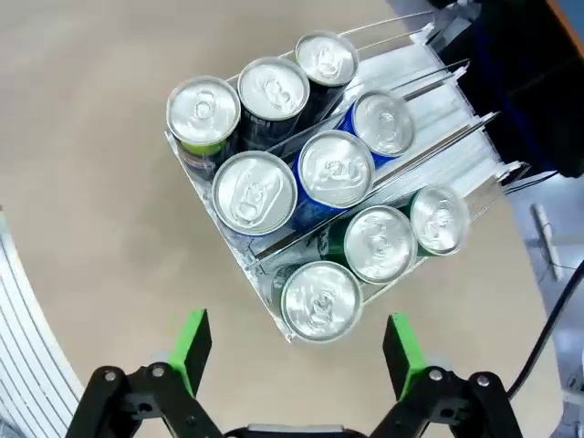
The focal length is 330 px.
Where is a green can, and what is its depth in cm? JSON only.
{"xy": [371, 242], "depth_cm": 20.8}
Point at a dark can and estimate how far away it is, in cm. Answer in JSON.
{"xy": [272, 84], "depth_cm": 22.1}
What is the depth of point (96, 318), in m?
0.299
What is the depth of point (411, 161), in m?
0.373
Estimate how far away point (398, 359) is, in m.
0.113
